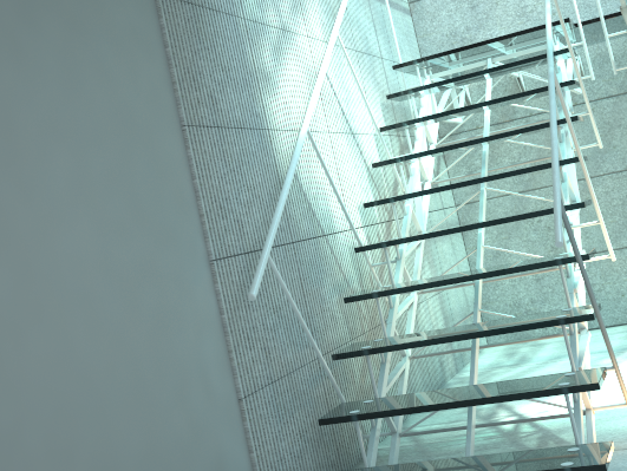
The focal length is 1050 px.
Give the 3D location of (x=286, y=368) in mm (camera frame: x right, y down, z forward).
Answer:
(-89, 423, 3385)

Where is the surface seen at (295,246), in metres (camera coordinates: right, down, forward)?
(-0.06, 0.04, 3.67)

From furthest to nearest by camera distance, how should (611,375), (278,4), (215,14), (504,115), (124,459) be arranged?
(504,115)
(611,375)
(278,4)
(215,14)
(124,459)

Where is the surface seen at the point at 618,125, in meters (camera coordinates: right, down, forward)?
(1.63, -0.60, 5.78)

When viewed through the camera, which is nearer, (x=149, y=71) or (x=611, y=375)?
(x=149, y=71)

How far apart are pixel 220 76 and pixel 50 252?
1.22m

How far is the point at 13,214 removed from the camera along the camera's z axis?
2.21 m

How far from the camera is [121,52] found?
110 inches

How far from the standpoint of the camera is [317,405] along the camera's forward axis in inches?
140

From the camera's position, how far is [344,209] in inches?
155

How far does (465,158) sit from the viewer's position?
19.9 ft

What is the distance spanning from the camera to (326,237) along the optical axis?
3.98 meters

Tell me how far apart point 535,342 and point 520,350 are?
180 millimetres

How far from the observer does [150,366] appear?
2.63 metres

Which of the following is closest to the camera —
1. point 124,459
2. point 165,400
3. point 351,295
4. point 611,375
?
point 124,459

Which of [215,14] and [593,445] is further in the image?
[215,14]

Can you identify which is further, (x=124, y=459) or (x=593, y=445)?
(x=593, y=445)

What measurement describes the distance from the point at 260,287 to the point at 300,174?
26.7 inches

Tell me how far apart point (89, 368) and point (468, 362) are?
3502 mm

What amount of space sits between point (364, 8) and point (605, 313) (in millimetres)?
2143

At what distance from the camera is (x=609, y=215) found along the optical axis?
5.83m

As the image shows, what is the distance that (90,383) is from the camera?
2365 millimetres

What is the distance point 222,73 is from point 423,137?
5.49 ft
